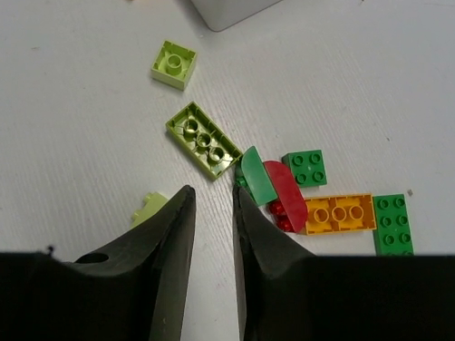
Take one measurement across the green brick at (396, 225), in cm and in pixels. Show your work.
Real size ~ 2.9 cm
Endpoints: (377, 227), (409, 224)
Size in the image = sqrt((409 - 377)**2 + (227 - 224)**2) = 32 px
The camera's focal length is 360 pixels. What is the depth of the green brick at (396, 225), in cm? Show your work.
Depth = focal length * real size / size in the image = 360 * 2.9 / 32 = 32.6 cm
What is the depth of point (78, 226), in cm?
29.7
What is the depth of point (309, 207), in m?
0.313
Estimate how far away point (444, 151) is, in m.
0.355
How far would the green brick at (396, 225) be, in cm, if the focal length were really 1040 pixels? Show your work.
Depth = focal length * real size / size in the image = 1040 * 2.9 / 32 = 94.2 cm
